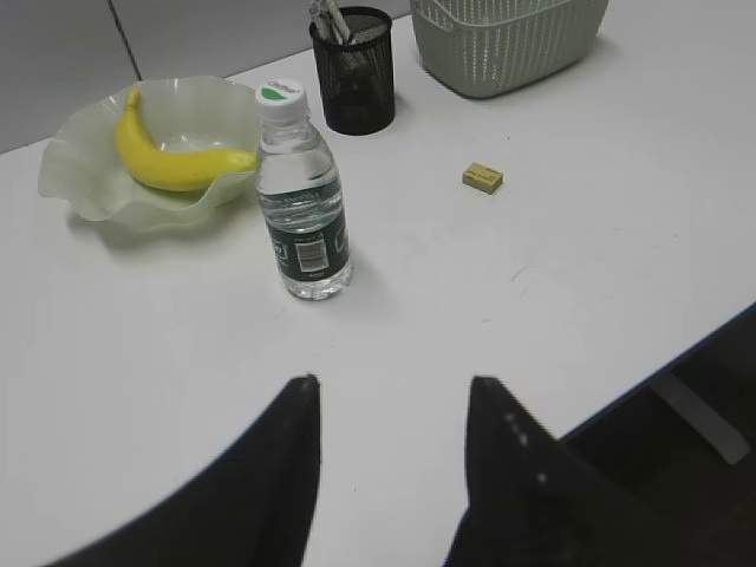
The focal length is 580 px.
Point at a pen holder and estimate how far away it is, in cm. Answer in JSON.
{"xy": [356, 71], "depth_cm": 55.4}
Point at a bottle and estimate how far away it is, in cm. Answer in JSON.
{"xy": [298, 174], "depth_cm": 36.4}
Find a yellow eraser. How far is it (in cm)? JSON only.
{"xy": [478, 176], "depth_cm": 52.7}
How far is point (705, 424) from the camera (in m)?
1.029
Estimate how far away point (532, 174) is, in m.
0.540
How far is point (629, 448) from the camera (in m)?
1.054
